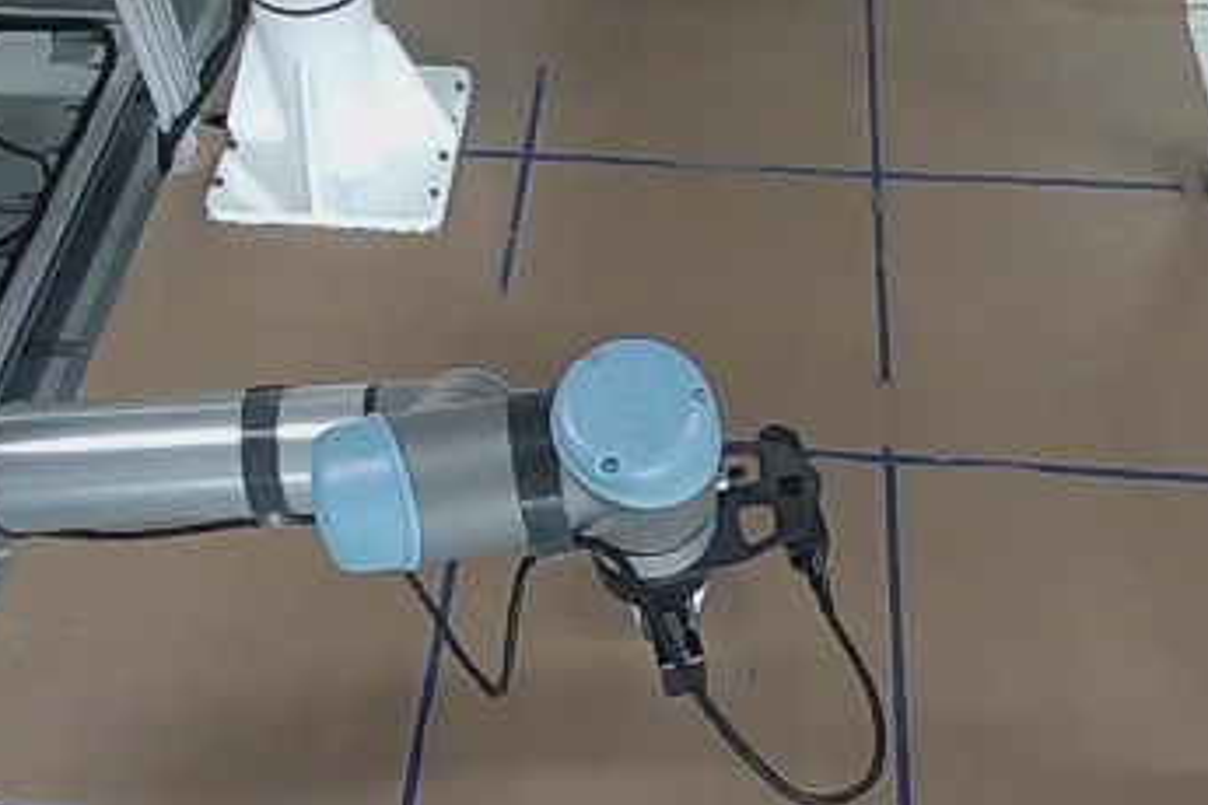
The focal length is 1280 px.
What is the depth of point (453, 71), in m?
1.551
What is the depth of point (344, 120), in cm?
138.7
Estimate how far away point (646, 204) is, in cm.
144.1
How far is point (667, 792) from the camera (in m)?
1.041
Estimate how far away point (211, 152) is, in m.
1.461
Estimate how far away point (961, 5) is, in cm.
165.2
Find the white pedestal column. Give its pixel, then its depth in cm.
(327, 120), 137.1 cm
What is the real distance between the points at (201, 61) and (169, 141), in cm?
10.5
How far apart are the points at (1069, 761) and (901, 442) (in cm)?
34.4
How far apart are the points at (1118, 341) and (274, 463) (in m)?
0.930
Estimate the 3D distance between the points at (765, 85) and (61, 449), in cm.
107.4
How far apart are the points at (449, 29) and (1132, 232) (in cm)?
86.3
